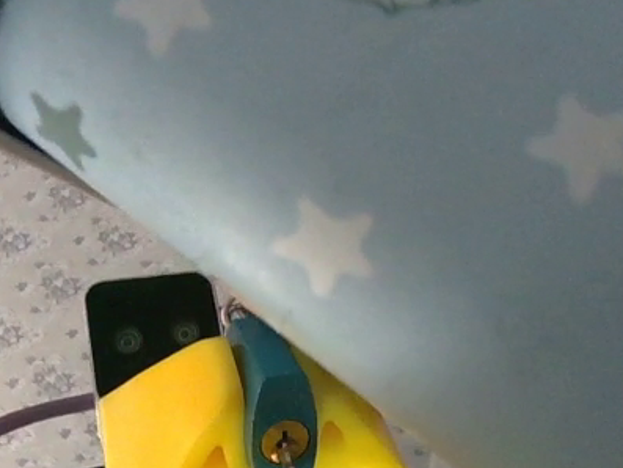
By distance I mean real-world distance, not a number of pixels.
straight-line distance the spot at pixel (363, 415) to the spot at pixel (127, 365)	10.1 cm
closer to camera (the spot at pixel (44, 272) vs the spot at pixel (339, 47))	the spot at pixel (339, 47)
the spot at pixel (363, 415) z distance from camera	10.7 cm
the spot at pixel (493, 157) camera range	4.7 cm
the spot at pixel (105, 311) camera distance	18.9 cm
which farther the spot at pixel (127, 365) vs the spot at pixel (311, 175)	the spot at pixel (127, 365)
